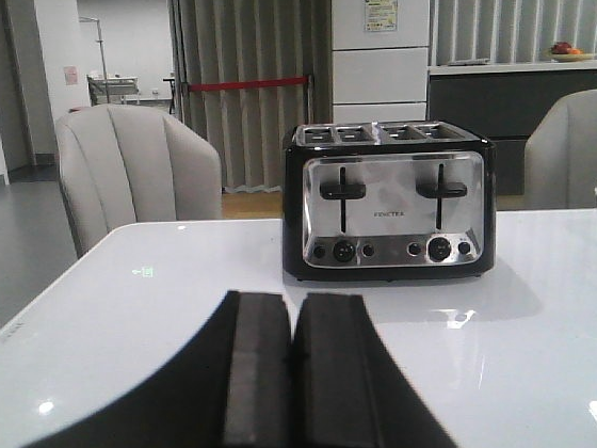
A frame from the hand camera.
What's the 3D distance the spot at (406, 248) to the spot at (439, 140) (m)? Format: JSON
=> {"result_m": 0.134}
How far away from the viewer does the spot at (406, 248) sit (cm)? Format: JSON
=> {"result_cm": 63.5}
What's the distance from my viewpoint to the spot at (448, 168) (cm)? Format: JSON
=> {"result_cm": 60.8}
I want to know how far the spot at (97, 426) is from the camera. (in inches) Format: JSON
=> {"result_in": 2.7}
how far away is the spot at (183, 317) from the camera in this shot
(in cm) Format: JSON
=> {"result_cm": 58.8}
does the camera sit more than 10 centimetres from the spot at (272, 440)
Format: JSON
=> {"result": false}
